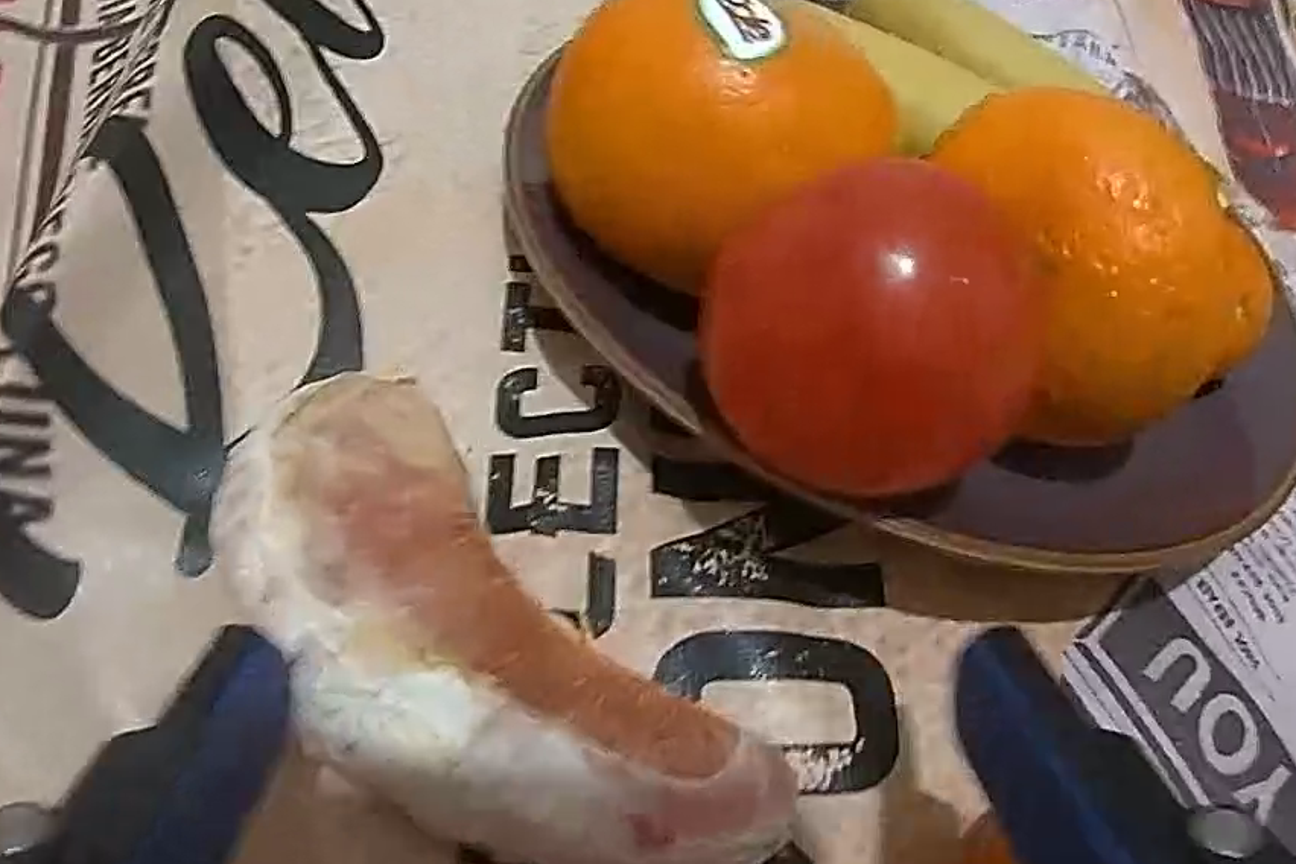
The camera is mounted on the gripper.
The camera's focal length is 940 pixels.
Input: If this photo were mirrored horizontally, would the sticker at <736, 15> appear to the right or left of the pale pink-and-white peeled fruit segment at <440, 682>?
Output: left
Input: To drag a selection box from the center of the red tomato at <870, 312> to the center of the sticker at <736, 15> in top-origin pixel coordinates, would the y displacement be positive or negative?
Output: negative
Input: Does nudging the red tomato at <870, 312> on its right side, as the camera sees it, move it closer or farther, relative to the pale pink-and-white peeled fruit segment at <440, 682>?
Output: closer
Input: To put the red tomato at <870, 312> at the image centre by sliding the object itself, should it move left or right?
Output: left
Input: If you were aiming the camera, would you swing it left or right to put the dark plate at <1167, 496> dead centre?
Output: right
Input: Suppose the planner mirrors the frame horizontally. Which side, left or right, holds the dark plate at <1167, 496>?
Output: left
